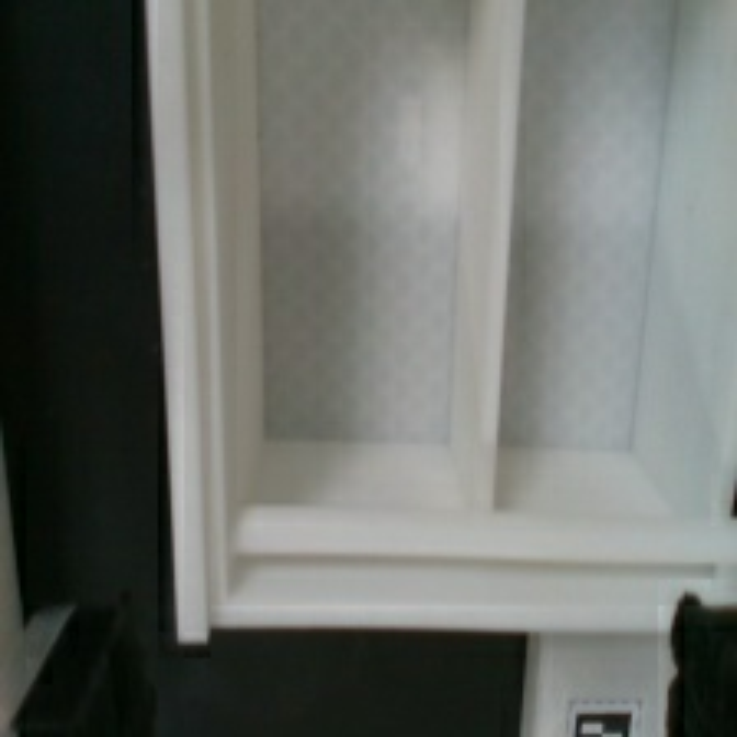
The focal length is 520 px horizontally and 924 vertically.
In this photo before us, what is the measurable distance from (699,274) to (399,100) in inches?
3.45

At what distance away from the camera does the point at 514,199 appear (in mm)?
161

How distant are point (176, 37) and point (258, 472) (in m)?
0.08

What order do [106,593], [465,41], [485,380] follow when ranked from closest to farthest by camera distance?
[485,380]
[465,41]
[106,593]

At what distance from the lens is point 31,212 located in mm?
158

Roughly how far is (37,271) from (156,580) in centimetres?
6.8

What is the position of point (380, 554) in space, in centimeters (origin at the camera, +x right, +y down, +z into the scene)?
(0.1, 2.6, 12.3)

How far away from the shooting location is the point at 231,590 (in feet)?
0.39

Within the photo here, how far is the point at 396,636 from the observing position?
0.19 metres

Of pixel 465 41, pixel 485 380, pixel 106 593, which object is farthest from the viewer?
pixel 106 593

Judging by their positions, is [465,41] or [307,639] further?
[307,639]

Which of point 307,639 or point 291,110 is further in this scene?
point 307,639

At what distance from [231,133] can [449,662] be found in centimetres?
12.9

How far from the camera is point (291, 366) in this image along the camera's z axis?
0.548 ft

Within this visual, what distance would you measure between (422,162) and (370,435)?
0.05 m

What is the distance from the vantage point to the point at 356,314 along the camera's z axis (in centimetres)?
16.5

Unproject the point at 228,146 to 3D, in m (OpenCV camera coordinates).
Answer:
(-0.033, -0.028, 0.119)

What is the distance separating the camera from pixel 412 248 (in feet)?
0.53

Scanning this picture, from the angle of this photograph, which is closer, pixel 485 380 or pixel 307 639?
pixel 485 380

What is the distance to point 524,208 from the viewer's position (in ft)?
0.53

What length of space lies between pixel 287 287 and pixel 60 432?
80 mm

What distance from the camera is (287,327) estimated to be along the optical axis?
0.17m

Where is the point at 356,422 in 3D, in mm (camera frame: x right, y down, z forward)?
(-6, 11, 171)
